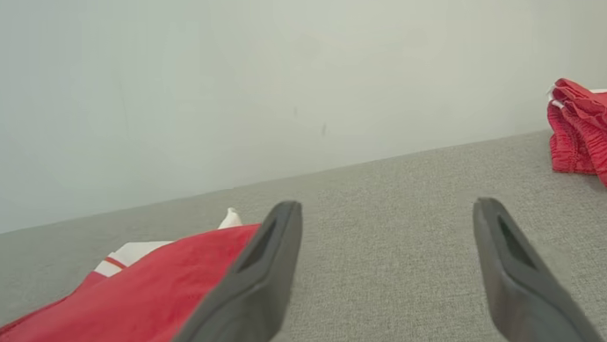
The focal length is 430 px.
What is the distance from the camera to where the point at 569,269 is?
0.767ft

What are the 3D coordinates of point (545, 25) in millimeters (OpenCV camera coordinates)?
(318, -197, 531)

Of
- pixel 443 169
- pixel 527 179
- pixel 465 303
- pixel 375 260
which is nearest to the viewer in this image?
pixel 465 303

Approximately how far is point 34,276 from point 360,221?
31.1cm

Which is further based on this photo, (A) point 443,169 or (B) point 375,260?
(A) point 443,169

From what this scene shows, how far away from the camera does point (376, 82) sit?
611 millimetres

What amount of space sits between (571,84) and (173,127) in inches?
21.82

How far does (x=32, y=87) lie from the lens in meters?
0.731

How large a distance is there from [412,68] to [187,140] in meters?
0.355

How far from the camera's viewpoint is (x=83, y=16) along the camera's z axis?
2.197 ft

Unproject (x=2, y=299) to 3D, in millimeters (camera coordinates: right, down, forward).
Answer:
(-260, 113, 427)

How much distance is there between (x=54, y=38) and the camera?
2.269 ft

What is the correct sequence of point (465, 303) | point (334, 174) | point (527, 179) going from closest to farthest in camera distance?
point (465, 303)
point (527, 179)
point (334, 174)

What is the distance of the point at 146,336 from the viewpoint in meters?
0.244

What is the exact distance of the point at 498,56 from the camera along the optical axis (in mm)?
559

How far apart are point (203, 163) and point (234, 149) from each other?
58 mm

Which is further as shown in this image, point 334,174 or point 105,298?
point 334,174

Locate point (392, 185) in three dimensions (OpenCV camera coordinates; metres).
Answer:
(0.085, 0.013, 0.408)

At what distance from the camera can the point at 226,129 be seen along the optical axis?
0.689 meters

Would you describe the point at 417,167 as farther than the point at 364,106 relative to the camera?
No

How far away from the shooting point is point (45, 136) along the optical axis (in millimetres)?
758

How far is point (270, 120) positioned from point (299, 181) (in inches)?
8.04

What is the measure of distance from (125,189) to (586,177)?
2.240ft
